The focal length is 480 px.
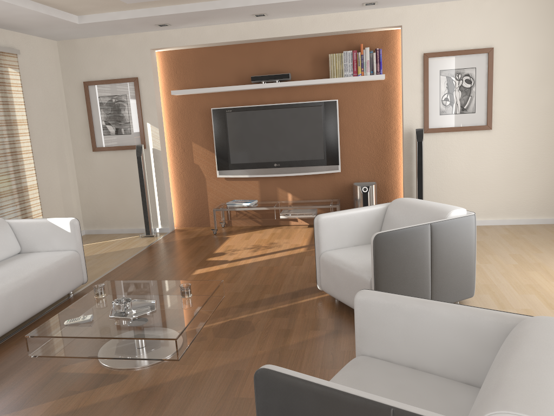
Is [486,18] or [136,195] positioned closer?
[486,18]

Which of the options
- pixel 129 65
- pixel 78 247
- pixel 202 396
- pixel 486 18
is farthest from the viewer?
pixel 129 65

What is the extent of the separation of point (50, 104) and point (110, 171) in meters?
1.07

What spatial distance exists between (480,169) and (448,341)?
4.13 m

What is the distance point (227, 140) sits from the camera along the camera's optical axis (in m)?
6.10

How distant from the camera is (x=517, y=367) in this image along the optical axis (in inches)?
52.0

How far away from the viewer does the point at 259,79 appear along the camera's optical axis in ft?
19.1

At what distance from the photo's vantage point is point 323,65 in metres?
5.82

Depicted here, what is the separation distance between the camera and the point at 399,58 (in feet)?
18.6

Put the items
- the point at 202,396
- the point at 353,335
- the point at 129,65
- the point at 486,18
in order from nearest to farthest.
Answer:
the point at 202,396, the point at 353,335, the point at 486,18, the point at 129,65

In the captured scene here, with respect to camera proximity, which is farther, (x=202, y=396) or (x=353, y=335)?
(x=353, y=335)

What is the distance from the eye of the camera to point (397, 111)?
5780 mm

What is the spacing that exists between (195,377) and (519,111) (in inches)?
180

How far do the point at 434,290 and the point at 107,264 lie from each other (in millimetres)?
3344

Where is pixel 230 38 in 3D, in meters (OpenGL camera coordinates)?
(-0.56, 2.01, -5.69)

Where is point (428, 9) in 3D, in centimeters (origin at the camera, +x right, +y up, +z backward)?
(166, 218, -528)

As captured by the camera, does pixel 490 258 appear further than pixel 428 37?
No

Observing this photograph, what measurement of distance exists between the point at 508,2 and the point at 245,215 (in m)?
3.82

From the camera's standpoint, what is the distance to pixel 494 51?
5.25 m

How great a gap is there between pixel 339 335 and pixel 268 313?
625mm

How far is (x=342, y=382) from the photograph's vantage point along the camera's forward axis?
188 cm

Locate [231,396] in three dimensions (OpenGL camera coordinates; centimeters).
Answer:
(-24, -98, -250)

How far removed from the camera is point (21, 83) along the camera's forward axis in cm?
540
